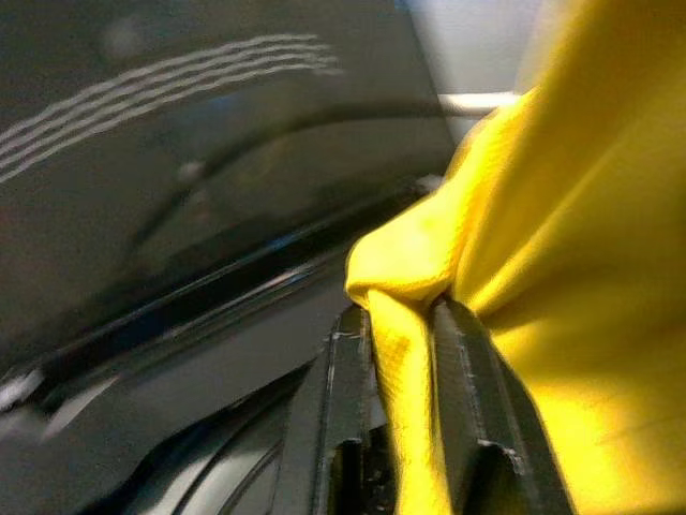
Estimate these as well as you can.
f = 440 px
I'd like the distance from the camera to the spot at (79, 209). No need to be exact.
Approx. 0.29 metres.

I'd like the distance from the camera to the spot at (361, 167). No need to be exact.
Approx. 0.35 metres.

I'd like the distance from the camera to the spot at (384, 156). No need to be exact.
Approx. 0.35 metres.

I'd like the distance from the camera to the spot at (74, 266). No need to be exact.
Approx. 0.30 metres.

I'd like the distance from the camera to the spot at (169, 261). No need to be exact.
Approx. 0.32 metres.

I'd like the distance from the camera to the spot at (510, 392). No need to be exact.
Approx. 0.07 metres.

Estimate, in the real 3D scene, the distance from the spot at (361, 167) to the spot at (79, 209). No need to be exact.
Approx. 0.20 metres.

